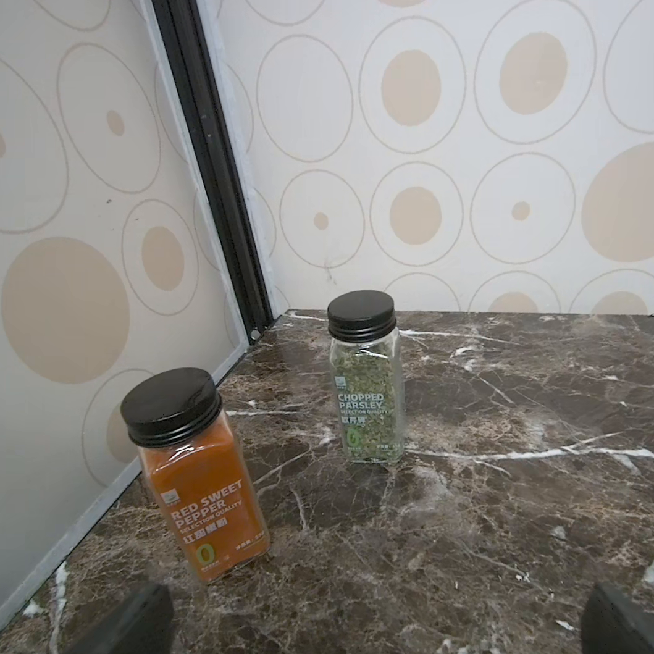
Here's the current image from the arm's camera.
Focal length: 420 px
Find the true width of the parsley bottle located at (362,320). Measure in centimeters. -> It measures about 4.4 cm.
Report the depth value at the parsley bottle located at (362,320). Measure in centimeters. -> 24.1 cm or so.
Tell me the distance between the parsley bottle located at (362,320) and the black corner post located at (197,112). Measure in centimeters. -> ~33.9 cm
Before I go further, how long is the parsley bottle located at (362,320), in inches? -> Somewhere around 4.3 in.
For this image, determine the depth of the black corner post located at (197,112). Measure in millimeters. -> Looks like 427 mm.
